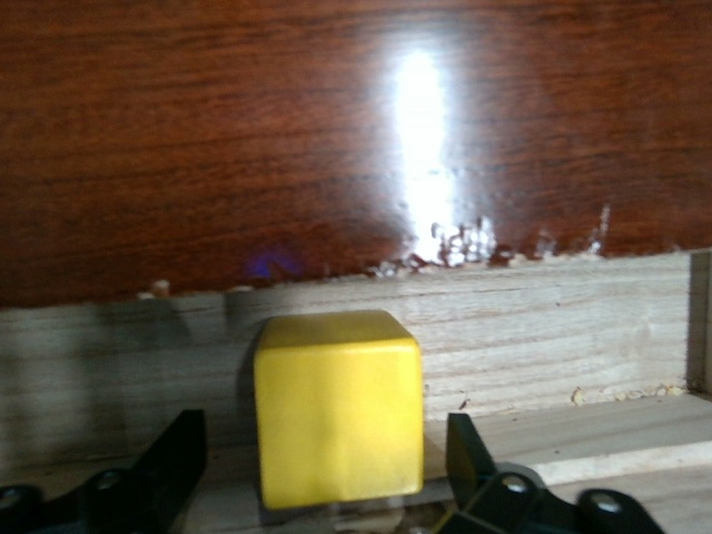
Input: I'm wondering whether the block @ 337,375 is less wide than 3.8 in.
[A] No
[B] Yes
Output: B
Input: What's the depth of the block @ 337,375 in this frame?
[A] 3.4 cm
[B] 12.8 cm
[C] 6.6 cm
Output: B
